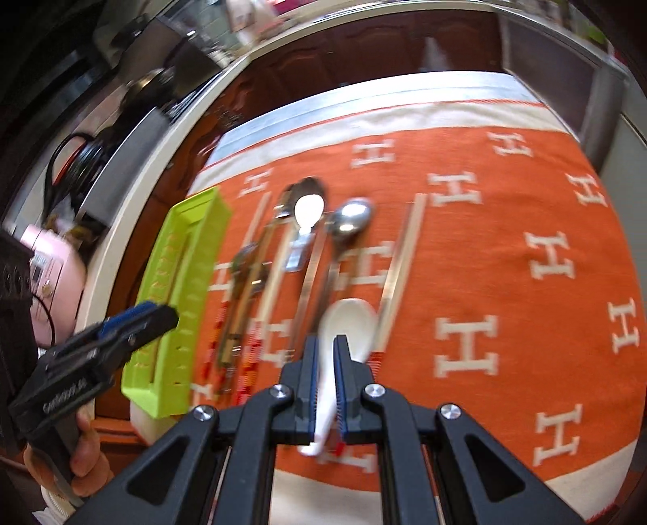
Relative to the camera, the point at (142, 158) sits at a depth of 16.7 inches.
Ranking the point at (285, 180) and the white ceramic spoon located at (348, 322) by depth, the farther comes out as the point at (285, 180).
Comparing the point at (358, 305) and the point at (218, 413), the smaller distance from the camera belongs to the point at (218, 413).
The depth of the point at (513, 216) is 6.7 inches.
